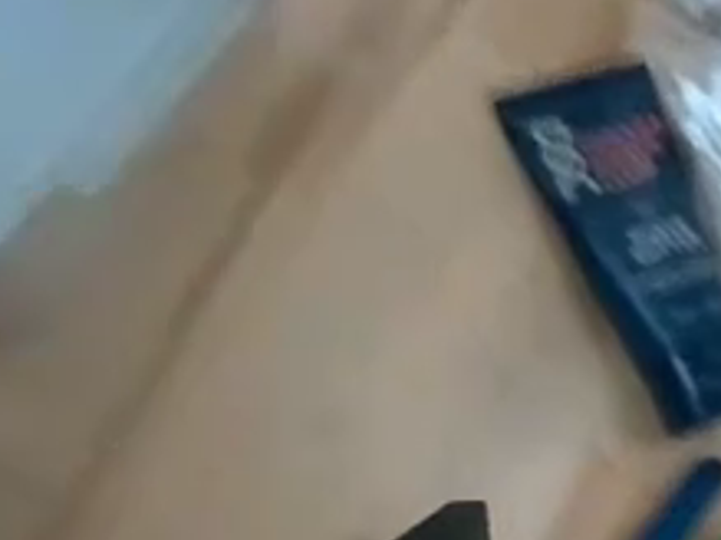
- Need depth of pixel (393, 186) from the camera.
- 27.8 centimeters
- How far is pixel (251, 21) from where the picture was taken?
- 28.3 centimeters
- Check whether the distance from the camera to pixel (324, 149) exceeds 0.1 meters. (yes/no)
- yes
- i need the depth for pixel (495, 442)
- 26.5 centimeters
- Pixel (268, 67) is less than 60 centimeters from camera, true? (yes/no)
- yes
